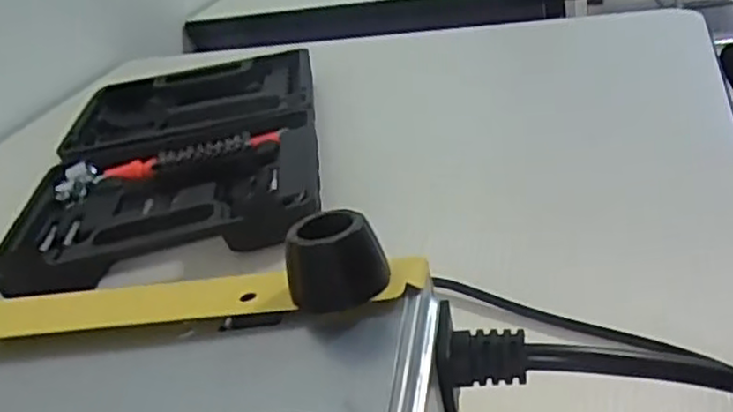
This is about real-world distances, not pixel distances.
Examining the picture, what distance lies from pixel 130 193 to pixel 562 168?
55.8 cm

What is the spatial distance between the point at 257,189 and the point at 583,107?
1.575 feet

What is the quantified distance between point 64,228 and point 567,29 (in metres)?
0.526

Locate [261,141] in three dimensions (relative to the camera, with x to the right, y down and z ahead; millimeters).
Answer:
(-82, -51, 585)

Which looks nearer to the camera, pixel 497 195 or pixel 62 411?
pixel 62 411

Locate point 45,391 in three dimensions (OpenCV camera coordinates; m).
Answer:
(-0.062, 0.036, 0.145)

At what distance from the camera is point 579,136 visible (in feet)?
2.856

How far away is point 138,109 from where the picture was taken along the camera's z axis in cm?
71.5

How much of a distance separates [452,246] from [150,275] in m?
0.578

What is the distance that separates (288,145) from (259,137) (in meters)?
0.026

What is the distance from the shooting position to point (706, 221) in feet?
3.122

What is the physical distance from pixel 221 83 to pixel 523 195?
0.434 metres

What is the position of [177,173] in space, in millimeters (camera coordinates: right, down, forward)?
(-139, -24, 555)

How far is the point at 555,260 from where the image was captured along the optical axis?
3.305ft

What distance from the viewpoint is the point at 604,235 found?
39.11 inches

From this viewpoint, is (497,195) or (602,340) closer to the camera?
(602,340)

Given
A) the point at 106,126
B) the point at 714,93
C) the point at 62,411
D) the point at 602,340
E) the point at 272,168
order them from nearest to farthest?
the point at 62,411
the point at 602,340
the point at 272,168
the point at 106,126
the point at 714,93

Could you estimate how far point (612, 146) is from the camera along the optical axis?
88.2cm

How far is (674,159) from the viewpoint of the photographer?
2.878 ft

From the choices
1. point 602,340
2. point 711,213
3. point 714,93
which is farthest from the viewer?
point 711,213

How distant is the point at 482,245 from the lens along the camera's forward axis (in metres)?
0.997

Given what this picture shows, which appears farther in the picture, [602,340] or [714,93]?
[714,93]

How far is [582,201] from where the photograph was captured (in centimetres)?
94.7
